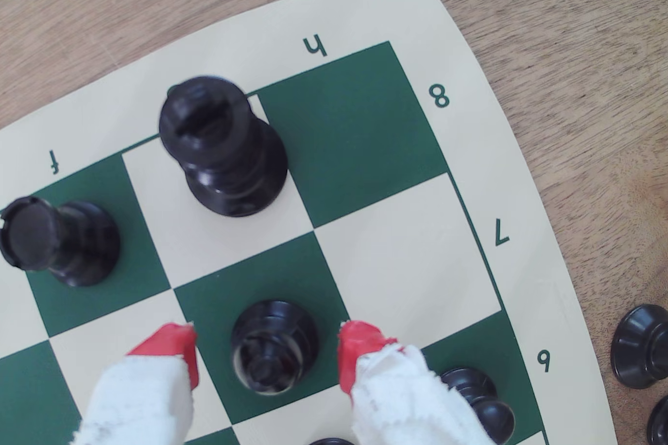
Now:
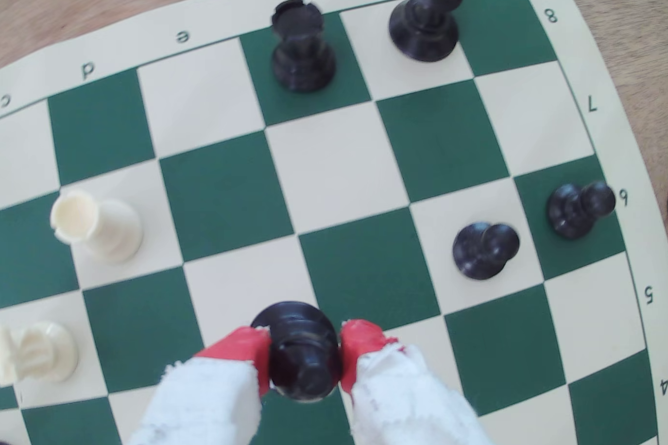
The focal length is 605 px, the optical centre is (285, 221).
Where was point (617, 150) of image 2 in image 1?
[536, 298]
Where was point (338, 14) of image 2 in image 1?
[121, 156]
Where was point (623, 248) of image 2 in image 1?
[540, 428]
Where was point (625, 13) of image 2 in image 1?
[561, 61]
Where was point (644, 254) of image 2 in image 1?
[572, 420]
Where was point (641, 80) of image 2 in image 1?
[581, 169]
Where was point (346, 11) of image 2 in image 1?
[130, 151]
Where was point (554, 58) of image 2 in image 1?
[443, 168]
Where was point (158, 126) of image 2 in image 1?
out of view
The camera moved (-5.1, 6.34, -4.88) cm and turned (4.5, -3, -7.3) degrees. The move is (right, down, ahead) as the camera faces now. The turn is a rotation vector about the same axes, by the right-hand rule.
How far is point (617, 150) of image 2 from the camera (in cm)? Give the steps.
Same point in image 1: (536, 298)
Lens distortion: too large to triangulate
Estimated depth ≈ 18.4 cm
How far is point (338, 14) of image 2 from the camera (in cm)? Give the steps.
Same point in image 1: (121, 156)
Lens distortion: too large to triangulate
Estimated depth ≈ 19.8 cm
